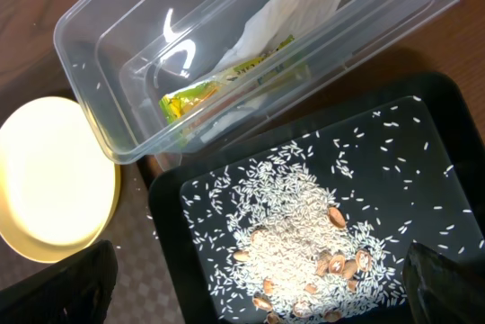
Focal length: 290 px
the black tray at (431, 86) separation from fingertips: 8 inches
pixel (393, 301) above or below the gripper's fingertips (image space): below
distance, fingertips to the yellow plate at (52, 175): 14 inches
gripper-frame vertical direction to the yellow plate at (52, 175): down
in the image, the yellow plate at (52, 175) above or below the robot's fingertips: above
